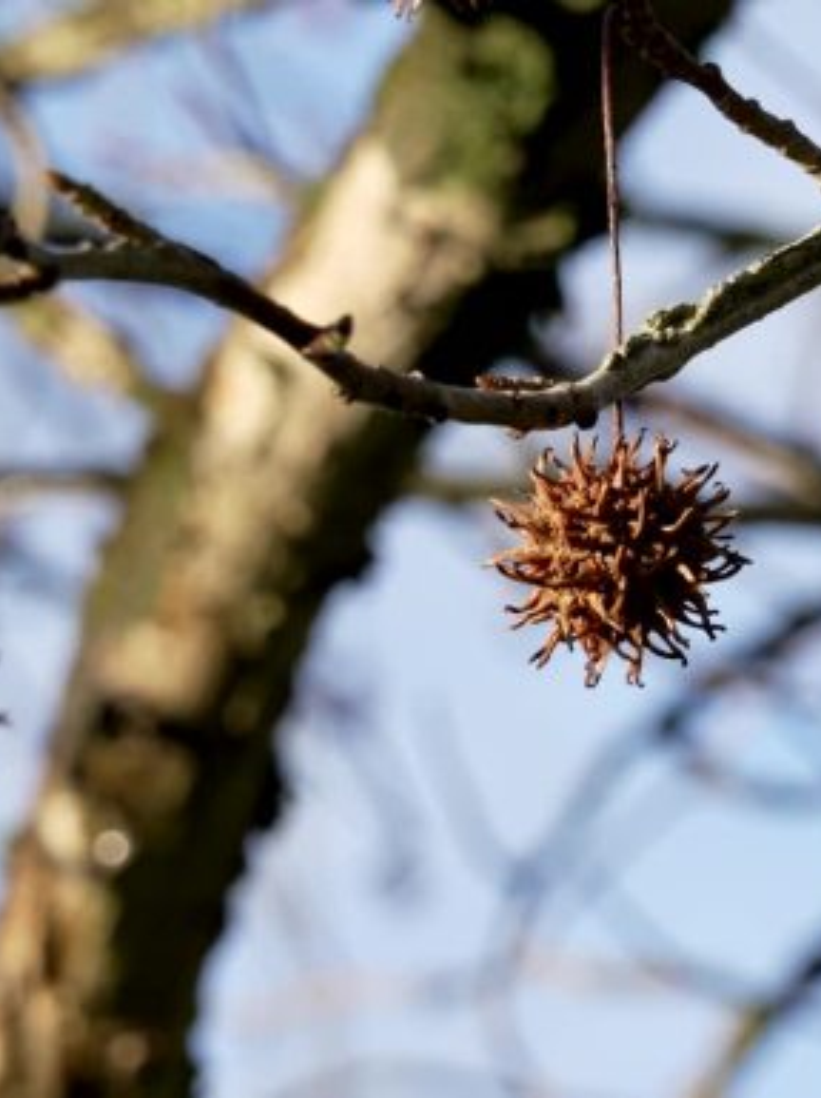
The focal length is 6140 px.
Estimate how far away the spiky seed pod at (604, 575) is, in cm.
88.4
